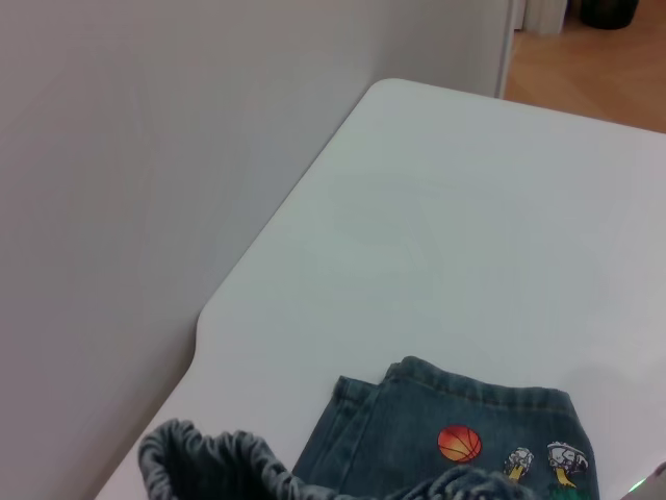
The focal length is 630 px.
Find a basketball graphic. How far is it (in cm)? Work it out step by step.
Position in the image: (460, 442)
Opposite edges: (438, 444), (481, 444)
Size in pixels = 481 − 438 = 43 px
True size ≈ 2.8 cm
Distance from the camera = focal length × true size / size in pixels = 630 × 2.8 / 43 = 41.0 cm
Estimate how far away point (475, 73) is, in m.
1.21
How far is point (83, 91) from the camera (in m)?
0.35
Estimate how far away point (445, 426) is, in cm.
44.1
